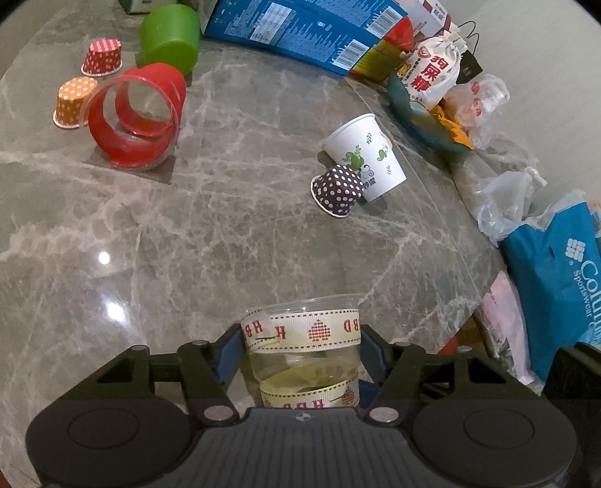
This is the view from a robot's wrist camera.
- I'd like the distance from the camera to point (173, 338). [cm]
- I'd say 14.4 centimetres.
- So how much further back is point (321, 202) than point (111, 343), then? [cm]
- About 12.7 centimetres.
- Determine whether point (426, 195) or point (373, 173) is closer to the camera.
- Point (373, 173).
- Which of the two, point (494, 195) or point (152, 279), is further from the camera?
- Point (494, 195) is further away.
